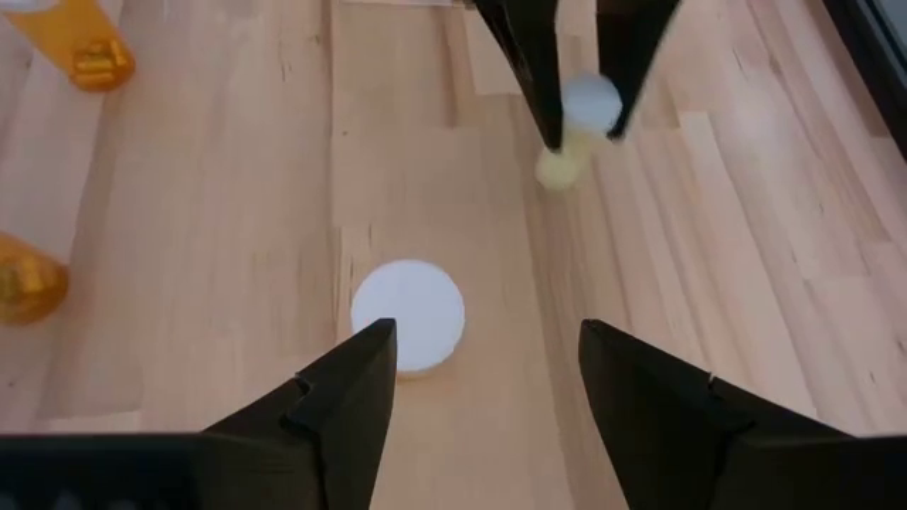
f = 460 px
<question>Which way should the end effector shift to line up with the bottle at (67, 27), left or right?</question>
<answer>Left, no doubt.</answer>
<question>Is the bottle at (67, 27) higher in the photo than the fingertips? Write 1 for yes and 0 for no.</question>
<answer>1.</answer>
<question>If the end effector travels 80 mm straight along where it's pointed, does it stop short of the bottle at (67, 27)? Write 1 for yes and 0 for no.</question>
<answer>1</answer>
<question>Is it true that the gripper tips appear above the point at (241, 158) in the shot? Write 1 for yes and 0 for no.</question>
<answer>0.</answer>
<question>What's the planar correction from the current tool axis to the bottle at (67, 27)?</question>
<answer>You'd move 217 mm left and 86 mm up.</answer>
